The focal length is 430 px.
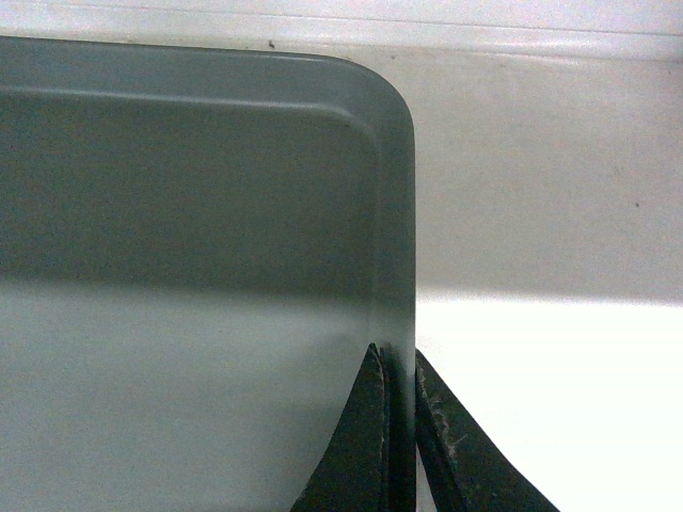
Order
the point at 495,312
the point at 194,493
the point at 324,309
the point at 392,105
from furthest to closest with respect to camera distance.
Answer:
1. the point at 495,312
2. the point at 392,105
3. the point at 324,309
4. the point at 194,493

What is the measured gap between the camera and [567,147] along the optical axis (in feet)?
0.924

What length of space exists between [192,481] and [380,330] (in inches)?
2.17

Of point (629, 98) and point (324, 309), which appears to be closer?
point (324, 309)

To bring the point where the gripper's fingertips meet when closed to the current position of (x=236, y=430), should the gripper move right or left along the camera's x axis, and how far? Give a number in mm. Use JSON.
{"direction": "left", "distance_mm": 35}

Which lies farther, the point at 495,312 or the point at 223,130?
the point at 495,312

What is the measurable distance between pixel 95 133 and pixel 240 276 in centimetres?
8.3

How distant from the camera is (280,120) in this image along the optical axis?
15.1 cm

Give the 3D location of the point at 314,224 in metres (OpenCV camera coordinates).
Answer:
(-0.011, -0.012, 0.129)

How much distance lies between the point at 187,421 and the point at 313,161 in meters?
0.087

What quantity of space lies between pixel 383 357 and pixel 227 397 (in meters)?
0.040

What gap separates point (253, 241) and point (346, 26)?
0.270 meters

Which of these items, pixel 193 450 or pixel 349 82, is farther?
pixel 349 82

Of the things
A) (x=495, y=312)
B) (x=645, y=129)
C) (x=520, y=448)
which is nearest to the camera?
(x=520, y=448)

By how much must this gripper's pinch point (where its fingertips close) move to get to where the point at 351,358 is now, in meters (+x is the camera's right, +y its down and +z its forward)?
(-0.009, 0.001, 0.007)

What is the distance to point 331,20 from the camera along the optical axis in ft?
1.069

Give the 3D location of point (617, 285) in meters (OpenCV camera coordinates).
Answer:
(0.141, 0.012, 0.226)

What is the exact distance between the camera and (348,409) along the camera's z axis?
0.078 meters

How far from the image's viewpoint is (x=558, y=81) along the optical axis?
31.7 centimetres

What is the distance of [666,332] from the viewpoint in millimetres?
212

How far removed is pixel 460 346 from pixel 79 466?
159 millimetres

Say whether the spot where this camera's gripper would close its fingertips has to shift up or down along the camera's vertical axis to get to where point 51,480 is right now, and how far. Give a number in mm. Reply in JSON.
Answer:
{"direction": "down", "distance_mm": 25}

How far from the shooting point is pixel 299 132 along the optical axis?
0.485 feet

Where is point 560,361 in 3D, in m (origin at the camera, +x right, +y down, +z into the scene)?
(0.100, 0.047, 0.203)

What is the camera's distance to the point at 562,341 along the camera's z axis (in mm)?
208

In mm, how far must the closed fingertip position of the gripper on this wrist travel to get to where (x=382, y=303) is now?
17

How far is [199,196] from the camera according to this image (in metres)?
0.135
